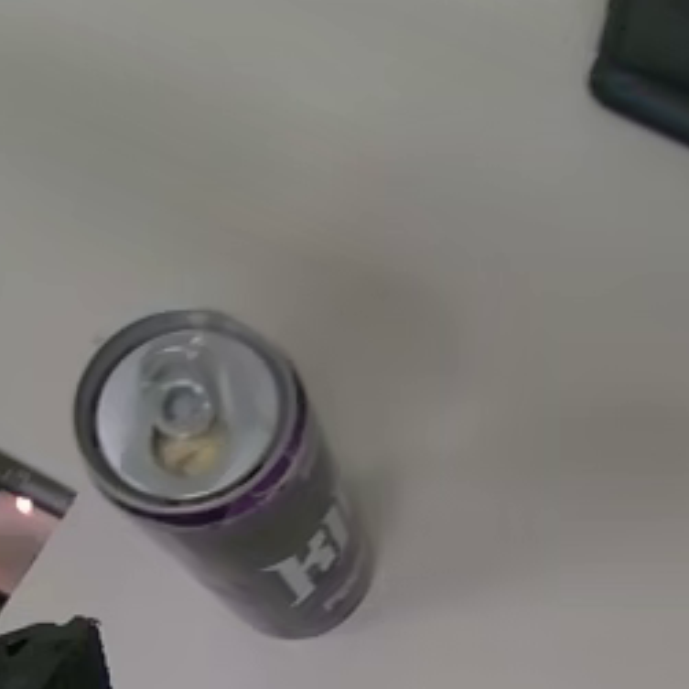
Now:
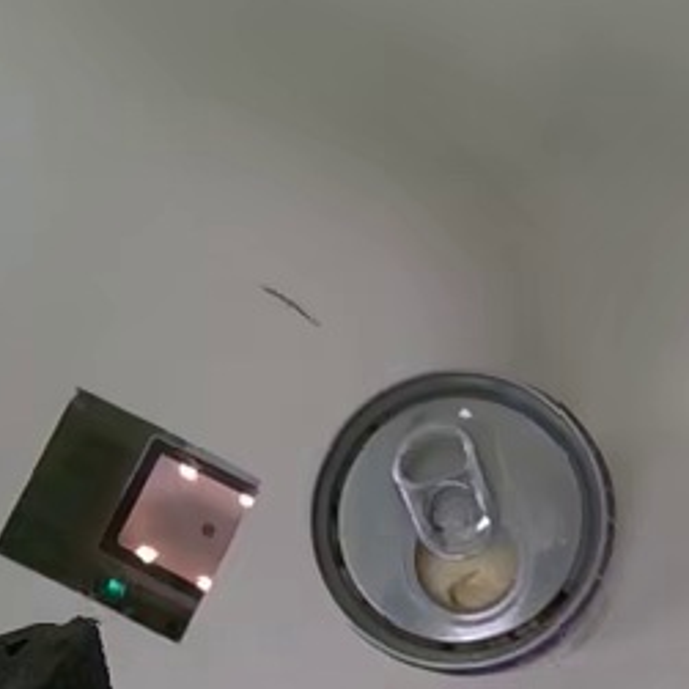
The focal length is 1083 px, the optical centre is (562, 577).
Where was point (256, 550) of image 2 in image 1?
[68, 553]
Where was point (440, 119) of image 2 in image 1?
[250, 223]
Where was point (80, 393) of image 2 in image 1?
out of view
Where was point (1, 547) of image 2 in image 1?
out of view
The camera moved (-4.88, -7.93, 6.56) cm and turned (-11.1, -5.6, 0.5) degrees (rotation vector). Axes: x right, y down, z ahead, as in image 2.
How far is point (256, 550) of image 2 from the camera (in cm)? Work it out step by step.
Match in image 1: (68, 553)
Lens distortion: small
With the camera's turn undone = (68, 553) rotated by (11.1, 5.6, -0.5) degrees = (180, 348)
Parallax in y = 348 − 550 = -202 px
Pixels from centre = 348 − 577 = -229 px
Depth = (focal length × move down − pixels from centre × move ahead) ÷ parallax = (1083 × (-7.93) − (-229) × 6.56) ÷ (-202) = (-8588.19 − (-1502.24)) ÷ (-202) = -7085.95 ÷ (-202) = 35.1 cm
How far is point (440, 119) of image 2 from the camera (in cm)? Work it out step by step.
Match in image 1: (250, 223)
Lens distortion: small
With the camera's turn undone = (250, 223) rotated by (11.1, 5.6, -0.5) degrees = (336, -13)
Parallax in y = -13 − 119 = -132 px
Pixels from centre = -13 − 577 = -590 px
Depth = (focal length × move down − pixels from centre × move ahead) ÷ parallax = (1083 × (-7.93) − (-590) × 6.56) ÷ (-132) = (-8588.19 − (-3870.4)) ÷ (-132) = -4717.79 ÷ (-132) = 35.7 cm
